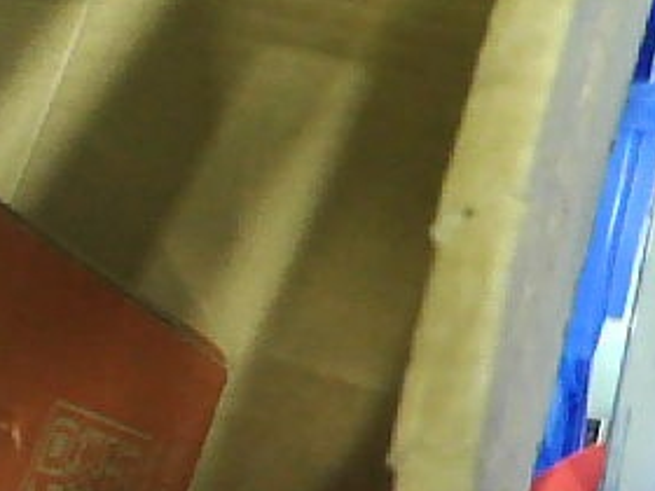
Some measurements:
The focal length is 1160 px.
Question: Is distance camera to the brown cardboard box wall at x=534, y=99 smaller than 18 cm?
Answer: yes

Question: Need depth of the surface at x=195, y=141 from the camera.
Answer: approximately 29.9 cm

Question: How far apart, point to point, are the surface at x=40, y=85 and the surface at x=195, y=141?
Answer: approximately 4.7 cm

